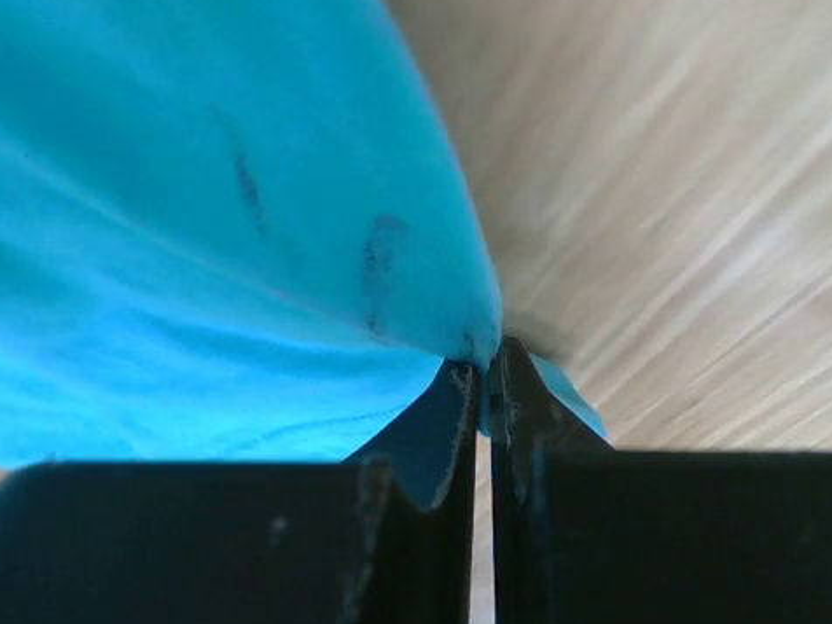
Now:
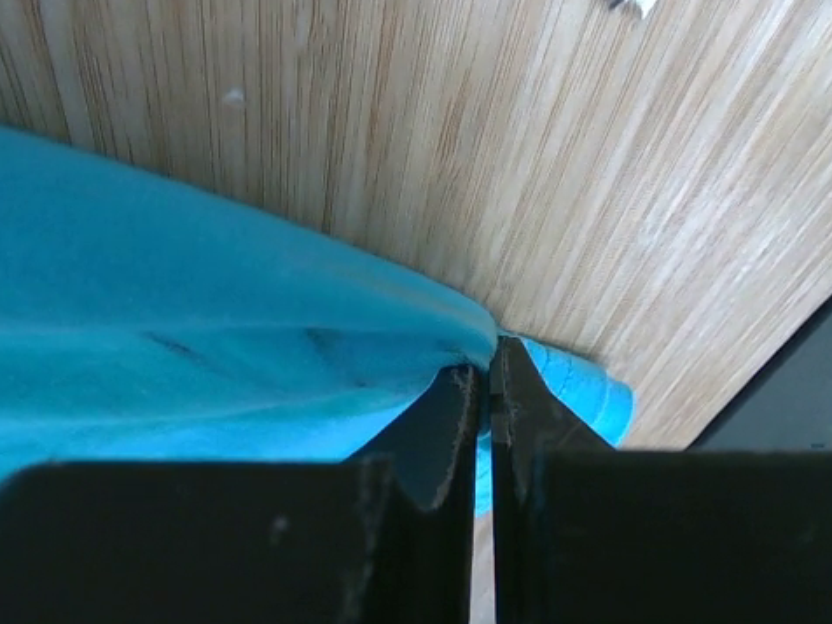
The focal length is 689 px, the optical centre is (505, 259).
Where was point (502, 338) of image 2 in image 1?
on the gripper
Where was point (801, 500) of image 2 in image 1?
on the gripper
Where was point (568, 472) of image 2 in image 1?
on the gripper
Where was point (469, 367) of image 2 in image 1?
on the gripper
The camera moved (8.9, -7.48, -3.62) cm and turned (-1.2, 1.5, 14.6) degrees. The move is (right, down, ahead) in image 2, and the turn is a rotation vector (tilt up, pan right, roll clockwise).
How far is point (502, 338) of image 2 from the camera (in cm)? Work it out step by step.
Match in image 1: it moves with the camera, so can't triangulate
Estimated depth ≈ 14.5 cm
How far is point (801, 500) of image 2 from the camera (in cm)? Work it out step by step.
Match in image 1: it moves with the camera, so can't triangulate
Estimated depth ≈ 3.3 cm
